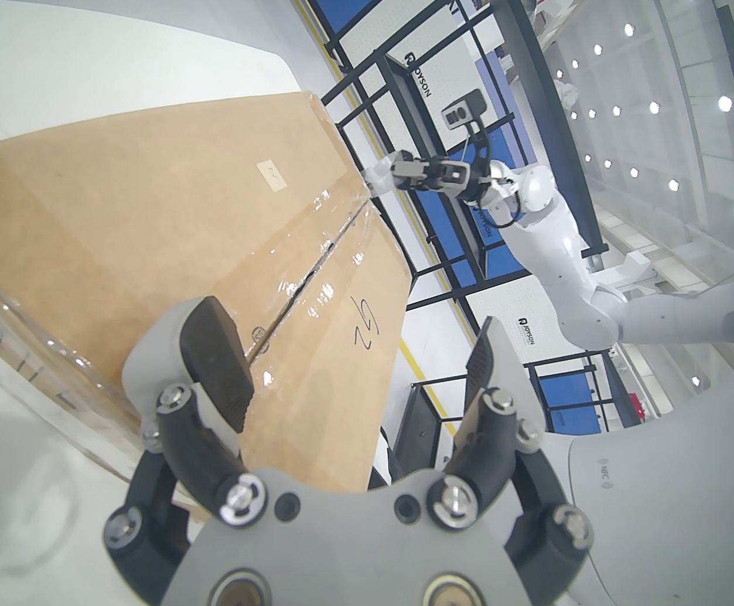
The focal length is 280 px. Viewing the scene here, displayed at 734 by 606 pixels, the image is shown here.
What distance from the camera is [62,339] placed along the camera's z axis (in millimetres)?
75

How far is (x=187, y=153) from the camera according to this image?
0.133 meters

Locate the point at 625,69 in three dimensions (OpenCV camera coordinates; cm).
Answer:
(415.0, -372.7, 426.5)

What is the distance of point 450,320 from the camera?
118.19 inches

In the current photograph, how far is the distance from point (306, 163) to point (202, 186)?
0.113 meters

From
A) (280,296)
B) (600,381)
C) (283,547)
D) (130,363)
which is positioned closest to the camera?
(283,547)

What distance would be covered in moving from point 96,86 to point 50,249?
31.0cm

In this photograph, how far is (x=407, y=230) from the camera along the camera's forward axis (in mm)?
2802

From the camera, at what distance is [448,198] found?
0.907 m

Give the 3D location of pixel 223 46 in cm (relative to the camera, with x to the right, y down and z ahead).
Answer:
(-23.2, -42.0, 42.5)

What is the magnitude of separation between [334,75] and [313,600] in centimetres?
314.3

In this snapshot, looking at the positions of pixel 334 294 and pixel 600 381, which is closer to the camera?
pixel 334 294

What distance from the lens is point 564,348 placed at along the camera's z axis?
124.20 inches

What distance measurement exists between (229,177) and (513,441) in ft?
0.582

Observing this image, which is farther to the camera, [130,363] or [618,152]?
[618,152]

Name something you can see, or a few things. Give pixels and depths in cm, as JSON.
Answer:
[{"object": "cardboard box", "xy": [165, 219], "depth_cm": 11.5}]

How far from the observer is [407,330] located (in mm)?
2187

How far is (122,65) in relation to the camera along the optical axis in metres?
0.272
